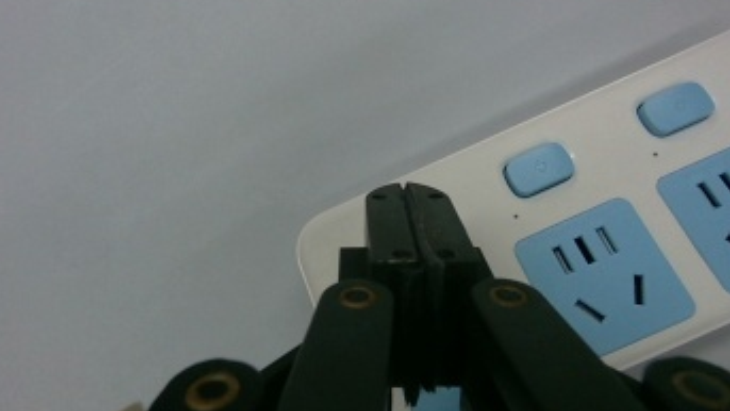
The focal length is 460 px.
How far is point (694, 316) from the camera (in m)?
0.115
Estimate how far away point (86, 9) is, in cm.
22.4
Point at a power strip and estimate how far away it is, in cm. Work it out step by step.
Location: (637, 199)
Opposite edges: (602, 87), (710, 330)
Apparent span = √((710 - 602)² + (330 - 87)²) = 266 px
Real span ≈ 7.1 cm
Distance = focal length · real span / apparent span = 460 · 7.1 / 266 = 12.3 cm
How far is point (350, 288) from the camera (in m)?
0.074
